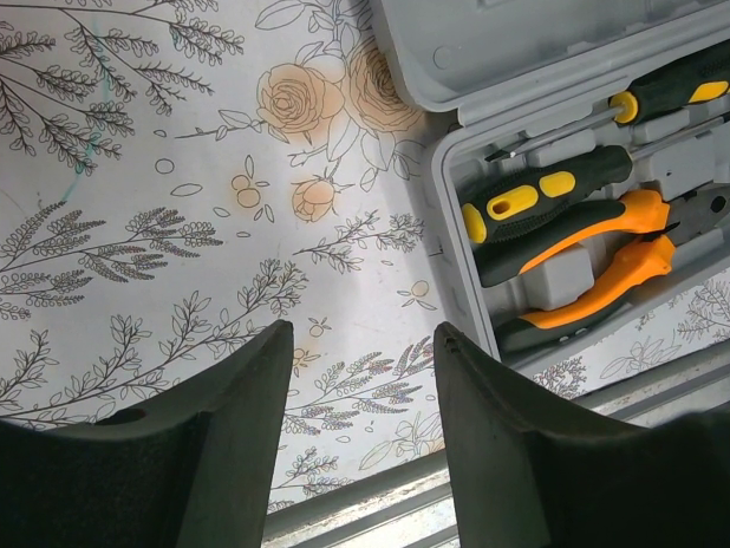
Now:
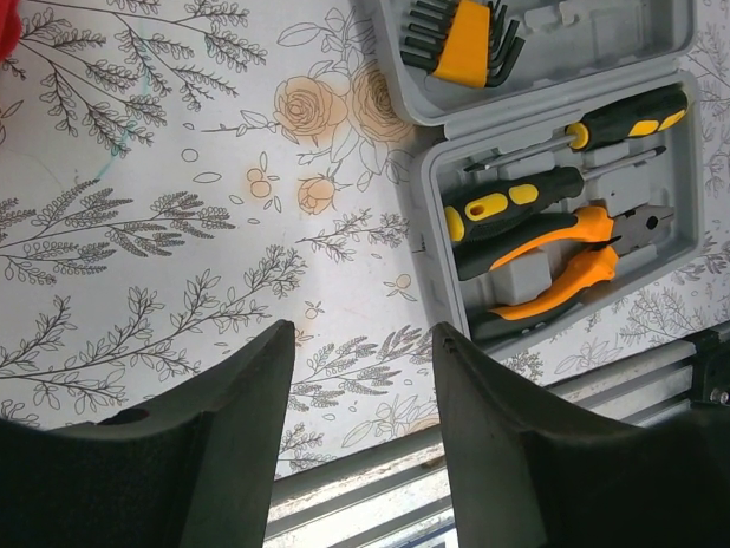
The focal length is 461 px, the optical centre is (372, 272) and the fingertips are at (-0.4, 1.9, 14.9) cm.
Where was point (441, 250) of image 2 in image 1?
[459, 253]
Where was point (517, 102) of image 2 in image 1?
[548, 73]
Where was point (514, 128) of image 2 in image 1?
[545, 105]
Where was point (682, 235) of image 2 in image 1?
out of view
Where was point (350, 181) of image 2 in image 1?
[352, 180]
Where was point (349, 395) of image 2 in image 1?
[364, 415]
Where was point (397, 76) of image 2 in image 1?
[397, 55]
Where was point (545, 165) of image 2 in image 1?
[584, 146]
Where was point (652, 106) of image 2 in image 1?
[719, 64]
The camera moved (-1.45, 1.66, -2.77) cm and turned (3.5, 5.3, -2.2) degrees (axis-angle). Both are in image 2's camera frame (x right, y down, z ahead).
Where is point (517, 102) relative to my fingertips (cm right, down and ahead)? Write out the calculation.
Same point in image 1: (548, 73)
Lens distortion: small
With the camera's turn undone = (548, 73) rotated by (-3.5, -5.3, 2.2) degrees = (504, 117)
Shift in y = 117 - 102 = 15 px
Pixels from centre = 117 - 272 = -155 px
Depth = (focal length · move down - pixels from centre · move ahead) / shift = (461 · 1.66 - (-155) · (-2.77)) / 15 = (765.26 - 429.35) / 15 = 335.91 / 15 = 22.4 cm
Right of the camera ≈ 7.2 cm
Down from the camera ≈ -8.4 cm
Offset = (right, down, depth) - fingertips = (7.2, -8.4, 22.4) - (-0.4, 1.9, 14.9) = (7.6, -10.3, 7.5) cm
Between the fingers? no
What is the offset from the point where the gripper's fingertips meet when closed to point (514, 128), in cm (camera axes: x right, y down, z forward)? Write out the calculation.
Same point in image 1: (545, 105)
Lens distortion: small
With the camera's turn undone = (545, 105) rotated by (-3.5, -5.3, 2.2) degrees = (500, 146)
Shift in y = 146 - 128 = 18 px
Pixels from centre = 146 - 272 = -126 px
Depth = (focal length · move down - pixels from centre · move ahead) / shift = (461 · 1.66 - (-126) · (-2.77)) / 18 = (765.26 - 349.02) / 18 = 416.24 / 18 = 23.1 cm
Right of the camera = (x - centre x) · depth / focal length = (514 - 372) · 23.1 / 461 = 7.1 cm
Down from the camera = (y - centre y) · depth / focal length = (128 - 272) · 23.1 / 461 = -7.2 cm
Offset = (right, down, depth) - fingertips = (7.1, -7.2, 23.1) - (-0.4, 1.9, 14.9) = (7.5, -9.1, 8.2) cm
Between the fingers? no
